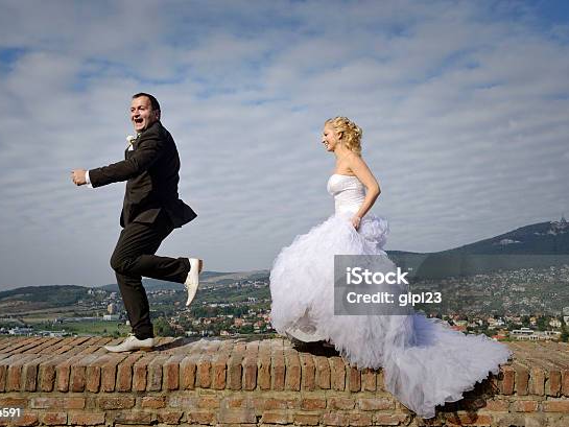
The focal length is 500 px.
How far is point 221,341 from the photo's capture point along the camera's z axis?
463 cm

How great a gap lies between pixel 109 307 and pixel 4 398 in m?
5.42

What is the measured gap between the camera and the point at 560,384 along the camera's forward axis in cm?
362

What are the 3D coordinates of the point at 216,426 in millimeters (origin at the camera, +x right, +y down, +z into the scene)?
(-489, 1533, 3582)

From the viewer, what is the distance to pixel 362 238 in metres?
3.93

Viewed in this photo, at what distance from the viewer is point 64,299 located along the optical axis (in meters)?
11.1

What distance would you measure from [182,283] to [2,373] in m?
1.51

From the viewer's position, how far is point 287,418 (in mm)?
3551

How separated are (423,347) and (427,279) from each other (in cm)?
270

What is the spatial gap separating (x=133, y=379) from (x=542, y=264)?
658 centimetres

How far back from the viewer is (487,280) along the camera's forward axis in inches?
291

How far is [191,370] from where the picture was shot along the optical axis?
142 inches

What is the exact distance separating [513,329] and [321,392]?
357 centimetres

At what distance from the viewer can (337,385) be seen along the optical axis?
3559 millimetres

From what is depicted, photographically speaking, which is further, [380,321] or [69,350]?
[69,350]

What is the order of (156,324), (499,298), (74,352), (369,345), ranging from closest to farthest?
(369,345) < (74,352) < (156,324) < (499,298)

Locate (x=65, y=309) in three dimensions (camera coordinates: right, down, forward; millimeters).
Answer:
(-4693, 2056, 10599)

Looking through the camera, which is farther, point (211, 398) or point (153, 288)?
point (153, 288)

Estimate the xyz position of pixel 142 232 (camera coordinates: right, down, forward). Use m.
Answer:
(-1.23, 0.16, 4.31)

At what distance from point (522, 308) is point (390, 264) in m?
4.49

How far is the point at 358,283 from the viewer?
365 centimetres

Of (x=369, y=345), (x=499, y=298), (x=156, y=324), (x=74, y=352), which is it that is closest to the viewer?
(x=369, y=345)

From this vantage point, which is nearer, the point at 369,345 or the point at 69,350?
the point at 369,345
